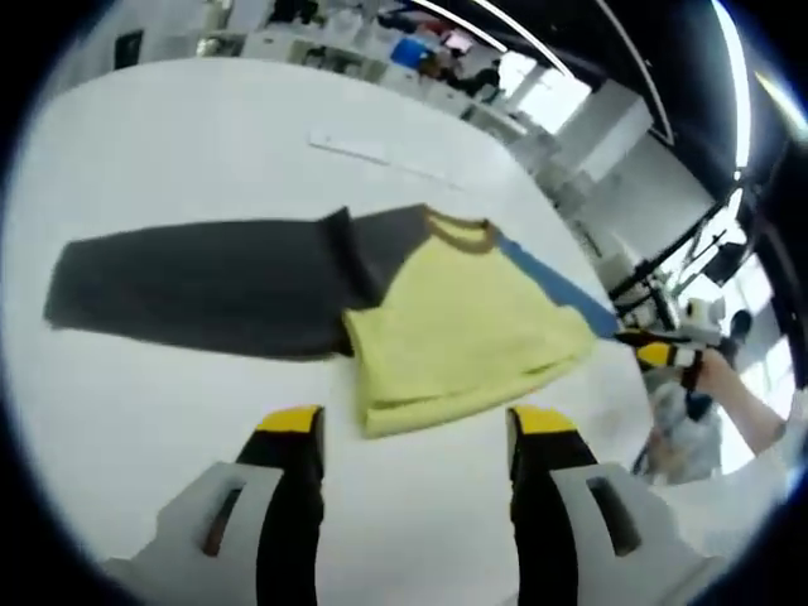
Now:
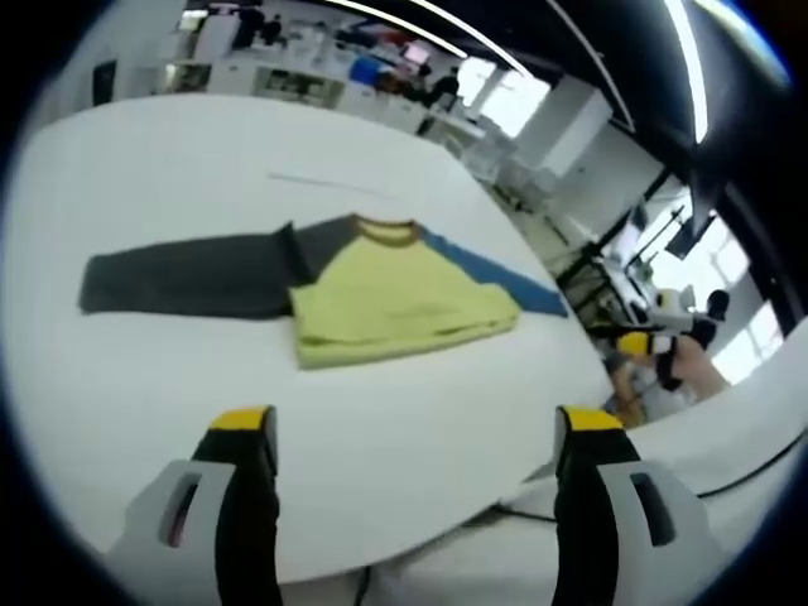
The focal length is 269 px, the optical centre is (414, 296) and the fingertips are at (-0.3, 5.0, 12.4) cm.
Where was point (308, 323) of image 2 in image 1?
[374, 366]
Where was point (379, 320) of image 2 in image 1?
[461, 359]
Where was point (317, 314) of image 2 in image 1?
[386, 352]
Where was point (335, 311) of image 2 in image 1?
[408, 346]
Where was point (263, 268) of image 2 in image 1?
[303, 274]
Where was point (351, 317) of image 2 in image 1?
[432, 358]
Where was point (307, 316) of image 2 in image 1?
[373, 354]
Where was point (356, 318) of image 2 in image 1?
[438, 359]
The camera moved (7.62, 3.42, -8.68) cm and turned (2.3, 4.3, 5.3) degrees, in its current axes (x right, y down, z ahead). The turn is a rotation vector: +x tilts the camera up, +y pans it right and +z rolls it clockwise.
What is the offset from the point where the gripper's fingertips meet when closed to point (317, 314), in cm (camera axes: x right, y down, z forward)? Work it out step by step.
Match in image 1: (386, 352)
Lens distortion: too large to triangulate
Depth by eye ≈ 27.3 cm
Right of the camera ≈ -10.4 cm
Down from the camera ≈ 2.0 cm
Offset = (right, down, depth) - fingertips = (-10.4, 2.0, 27.3) - (-0.3, 5.0, 12.4) = (-10.1, -3.0, 14.9) cm
Is that point where the fingertips would close? no
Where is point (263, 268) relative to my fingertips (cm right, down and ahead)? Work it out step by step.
Match in image 1: (303, 274)
Lens distortion: too large to triangulate
Depth by eye ≈ 28.7 cm
Right of the camera ≈ -18.4 cm
Down from the camera ≈ -3.4 cm
Offset = (right, down, depth) - fingertips = (-18.4, -3.4, 28.7) - (-0.3, 5.0, 12.4) = (-18.1, -8.4, 16.3) cm
Is that point where the fingertips would close? no
